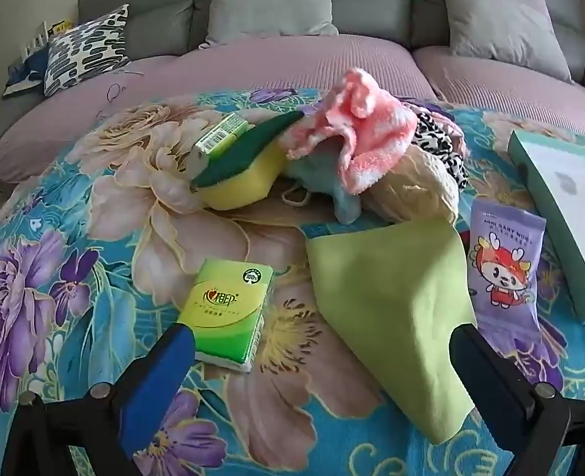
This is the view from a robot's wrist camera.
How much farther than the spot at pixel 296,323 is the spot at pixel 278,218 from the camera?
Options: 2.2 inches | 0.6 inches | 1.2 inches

2.2 inches

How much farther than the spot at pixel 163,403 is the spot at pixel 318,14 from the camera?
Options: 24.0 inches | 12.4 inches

24.0 inches

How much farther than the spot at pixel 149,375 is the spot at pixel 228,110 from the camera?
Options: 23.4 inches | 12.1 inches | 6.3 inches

12.1 inches

